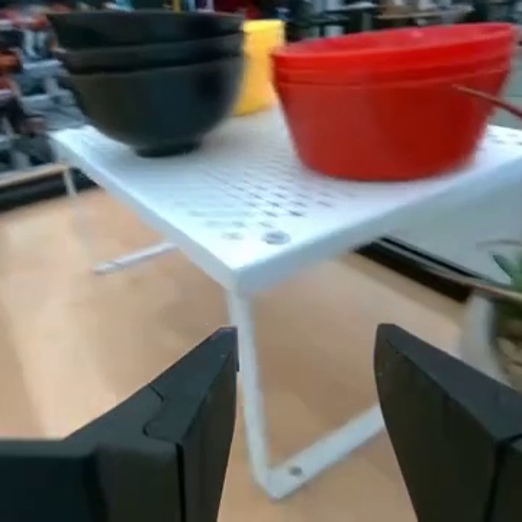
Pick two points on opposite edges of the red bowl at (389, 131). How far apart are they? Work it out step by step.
Physical span ≈ 9.2 cm
Opposite edges: (290, 134), (485, 122)
Apparent span = √((485 - 290)² + (134 - 122)²) = 195 px
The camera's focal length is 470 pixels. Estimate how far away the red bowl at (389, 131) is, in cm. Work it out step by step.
Distance from the camera = focal length · physical span / apparent span = 470 · 9.2 / 195 = 22.2 cm
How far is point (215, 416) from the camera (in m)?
0.078
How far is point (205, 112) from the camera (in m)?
0.274
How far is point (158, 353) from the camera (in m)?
0.346
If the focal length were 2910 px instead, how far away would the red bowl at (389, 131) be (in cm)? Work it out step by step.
Distance from the camera = focal length · physical span / apparent span = 2910 · 9.2 / 195 = 137.3 cm
